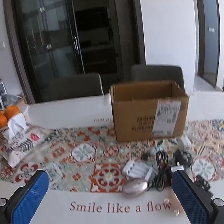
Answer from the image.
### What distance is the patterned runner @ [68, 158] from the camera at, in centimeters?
45.5

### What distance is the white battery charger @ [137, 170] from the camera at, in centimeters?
37.9

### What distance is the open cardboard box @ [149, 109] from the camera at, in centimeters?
42.3

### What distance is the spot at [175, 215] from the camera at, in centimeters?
25.5

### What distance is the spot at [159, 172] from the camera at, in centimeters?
34.6

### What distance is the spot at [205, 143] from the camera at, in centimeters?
43.6

